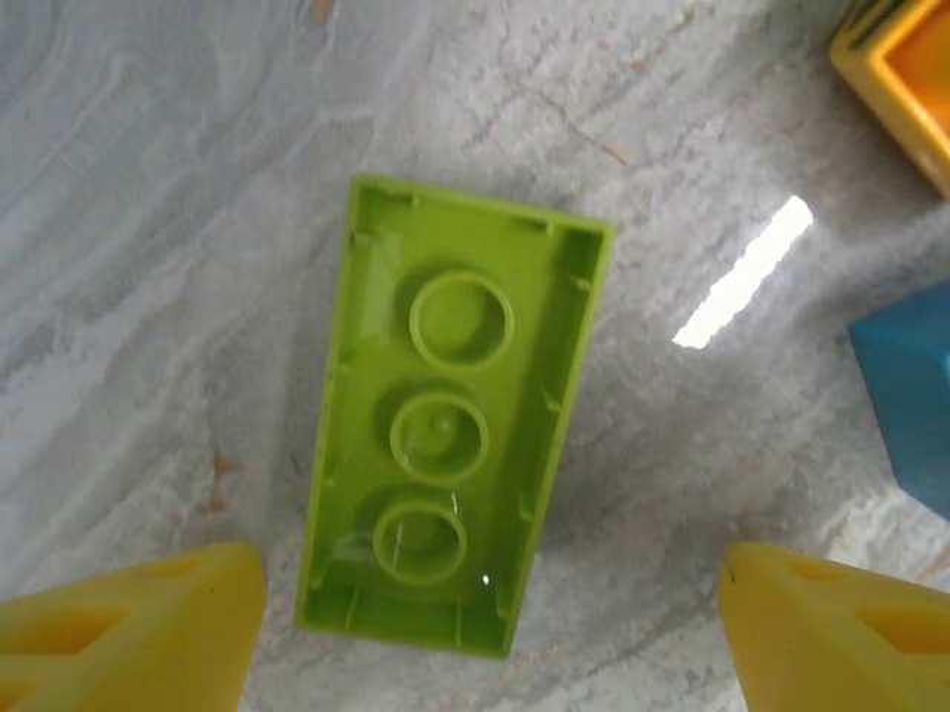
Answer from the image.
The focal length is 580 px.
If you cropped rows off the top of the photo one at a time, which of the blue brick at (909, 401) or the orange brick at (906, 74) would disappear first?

the orange brick

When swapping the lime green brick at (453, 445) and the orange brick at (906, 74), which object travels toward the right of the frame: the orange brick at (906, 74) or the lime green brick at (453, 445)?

the lime green brick

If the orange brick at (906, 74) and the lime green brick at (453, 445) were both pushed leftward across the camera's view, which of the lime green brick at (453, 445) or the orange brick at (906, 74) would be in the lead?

the lime green brick

